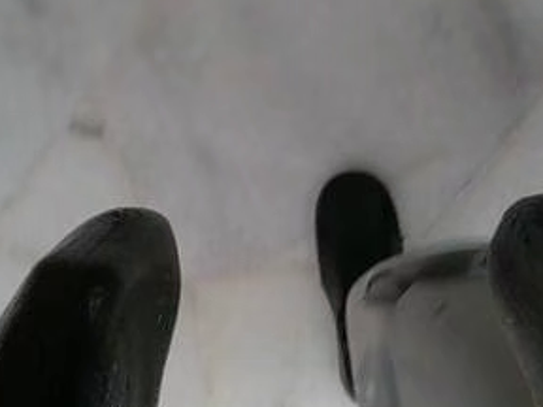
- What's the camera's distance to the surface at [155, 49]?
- About 0.678 m from the camera.
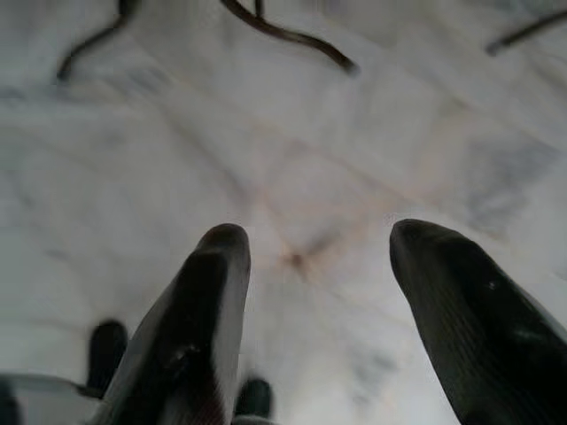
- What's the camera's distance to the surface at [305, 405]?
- About 0.601 m from the camera.
